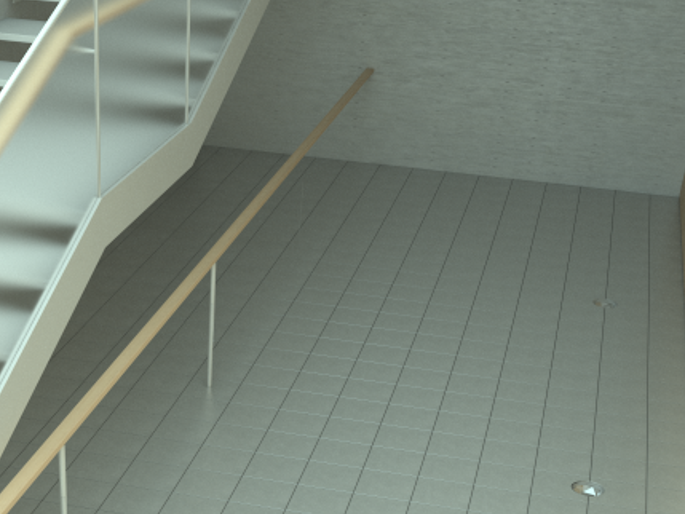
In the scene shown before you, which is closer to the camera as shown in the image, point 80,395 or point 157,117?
point 157,117

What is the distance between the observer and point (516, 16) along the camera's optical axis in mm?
13783

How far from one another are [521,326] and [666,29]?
14.1ft

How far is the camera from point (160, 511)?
728 cm

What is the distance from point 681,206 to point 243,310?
4.99 meters

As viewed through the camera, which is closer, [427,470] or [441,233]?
[427,470]

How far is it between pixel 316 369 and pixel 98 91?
10.5 feet

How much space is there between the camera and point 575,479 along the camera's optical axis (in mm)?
8038

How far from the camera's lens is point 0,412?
566 cm

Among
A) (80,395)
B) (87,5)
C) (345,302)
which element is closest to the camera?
(87,5)

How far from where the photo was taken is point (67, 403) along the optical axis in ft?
28.0

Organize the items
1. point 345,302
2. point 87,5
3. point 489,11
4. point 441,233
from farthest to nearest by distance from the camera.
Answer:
point 489,11, point 441,233, point 345,302, point 87,5

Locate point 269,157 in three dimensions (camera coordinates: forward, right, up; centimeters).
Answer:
(1436, -74, 92)

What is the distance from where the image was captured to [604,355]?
9.95 metres

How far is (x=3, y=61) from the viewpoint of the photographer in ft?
29.8

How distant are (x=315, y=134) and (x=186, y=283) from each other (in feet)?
12.0

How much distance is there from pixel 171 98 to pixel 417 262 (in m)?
4.12

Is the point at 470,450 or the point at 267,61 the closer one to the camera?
the point at 470,450

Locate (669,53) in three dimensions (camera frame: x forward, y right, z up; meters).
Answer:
(13.63, 2.89, 1.67)

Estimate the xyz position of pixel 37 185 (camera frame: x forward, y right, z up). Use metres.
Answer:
(5.96, -1.27, 0.29)

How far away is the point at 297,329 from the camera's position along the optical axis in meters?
10.00

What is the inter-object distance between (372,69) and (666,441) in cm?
635

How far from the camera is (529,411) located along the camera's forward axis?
352 inches
